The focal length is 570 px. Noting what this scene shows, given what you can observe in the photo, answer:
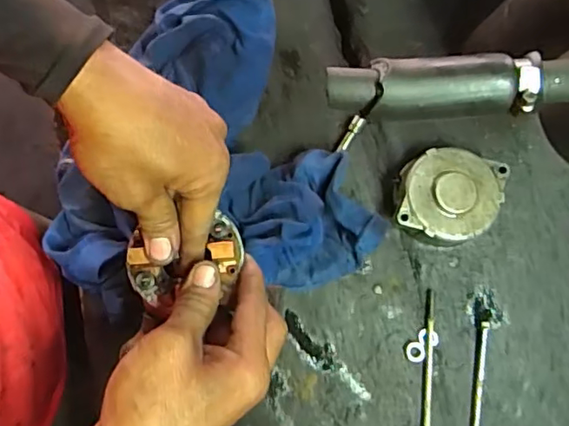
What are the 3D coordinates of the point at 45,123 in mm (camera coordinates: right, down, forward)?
(-584, -218, 1339)

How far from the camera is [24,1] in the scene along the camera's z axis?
261 millimetres

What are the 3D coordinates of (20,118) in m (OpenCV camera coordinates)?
(-0.647, -0.231, 1.338)

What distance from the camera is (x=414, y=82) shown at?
27.3 centimetres

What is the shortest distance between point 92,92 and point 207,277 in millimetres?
133

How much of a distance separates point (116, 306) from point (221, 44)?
0.240 metres

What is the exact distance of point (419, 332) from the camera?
1.642 feet

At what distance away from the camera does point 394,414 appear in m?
0.490

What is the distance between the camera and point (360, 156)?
20.70 inches

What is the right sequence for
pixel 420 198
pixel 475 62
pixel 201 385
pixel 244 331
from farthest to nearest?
pixel 420 198, pixel 244 331, pixel 201 385, pixel 475 62

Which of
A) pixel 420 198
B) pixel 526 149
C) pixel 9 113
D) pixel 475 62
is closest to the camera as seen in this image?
pixel 475 62

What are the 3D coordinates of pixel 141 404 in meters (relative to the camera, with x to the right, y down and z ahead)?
(-0.075, 0.099, 0.294)

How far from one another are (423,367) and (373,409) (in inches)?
2.16

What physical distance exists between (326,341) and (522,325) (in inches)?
6.57

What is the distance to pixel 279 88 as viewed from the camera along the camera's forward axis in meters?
0.525

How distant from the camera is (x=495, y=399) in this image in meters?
0.501

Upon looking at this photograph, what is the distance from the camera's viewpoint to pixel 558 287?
51.1 cm

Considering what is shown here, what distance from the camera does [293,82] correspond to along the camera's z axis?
0.524 meters

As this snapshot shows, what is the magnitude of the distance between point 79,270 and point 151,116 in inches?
7.23

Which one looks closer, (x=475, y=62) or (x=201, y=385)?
(x=475, y=62)

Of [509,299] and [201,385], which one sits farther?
[509,299]

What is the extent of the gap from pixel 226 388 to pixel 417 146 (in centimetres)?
30.1

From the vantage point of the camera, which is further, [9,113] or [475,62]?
[9,113]
